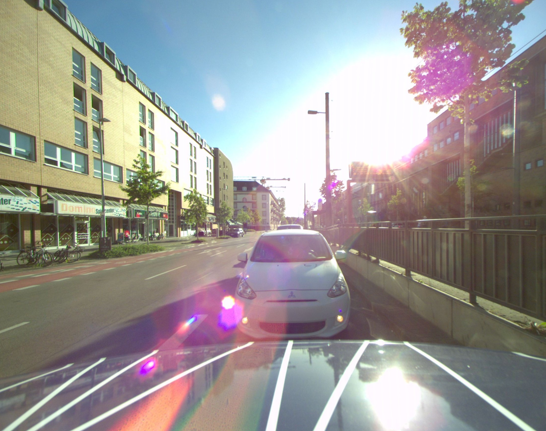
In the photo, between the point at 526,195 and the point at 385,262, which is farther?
the point at 526,195

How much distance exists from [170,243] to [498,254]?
27.2 meters

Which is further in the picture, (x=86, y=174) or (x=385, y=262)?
(x=86, y=174)

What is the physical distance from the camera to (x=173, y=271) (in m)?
9.41

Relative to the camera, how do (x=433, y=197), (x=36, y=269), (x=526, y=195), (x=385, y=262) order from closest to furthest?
(x=385, y=262), (x=36, y=269), (x=526, y=195), (x=433, y=197)

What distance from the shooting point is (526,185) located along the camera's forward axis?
23592 millimetres

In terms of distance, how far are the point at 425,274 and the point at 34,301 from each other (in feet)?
29.4

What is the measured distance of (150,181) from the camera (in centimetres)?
1956

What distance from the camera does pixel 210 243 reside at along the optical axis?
26.3 meters

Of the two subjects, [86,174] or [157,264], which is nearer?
[157,264]

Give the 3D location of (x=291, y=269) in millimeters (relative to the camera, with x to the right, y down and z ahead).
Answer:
(308, 856, 3469)

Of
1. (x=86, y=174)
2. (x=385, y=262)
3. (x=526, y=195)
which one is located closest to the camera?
(x=385, y=262)

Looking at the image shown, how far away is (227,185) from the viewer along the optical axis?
5996 centimetres

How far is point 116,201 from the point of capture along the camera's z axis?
965 inches

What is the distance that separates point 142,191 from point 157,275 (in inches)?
493

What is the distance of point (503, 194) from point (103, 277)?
40.2m

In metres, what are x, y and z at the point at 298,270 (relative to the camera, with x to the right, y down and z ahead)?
(0.42, 0.83, 3.35)

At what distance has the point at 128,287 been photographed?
23.3 ft

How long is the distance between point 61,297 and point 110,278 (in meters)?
2.50

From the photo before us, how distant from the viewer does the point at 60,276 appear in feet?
31.9

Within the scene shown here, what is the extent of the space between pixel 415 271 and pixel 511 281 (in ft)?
5.31

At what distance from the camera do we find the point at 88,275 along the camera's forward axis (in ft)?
31.0

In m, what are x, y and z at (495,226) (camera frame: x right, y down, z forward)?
(29.74, 1.48, 27.31)
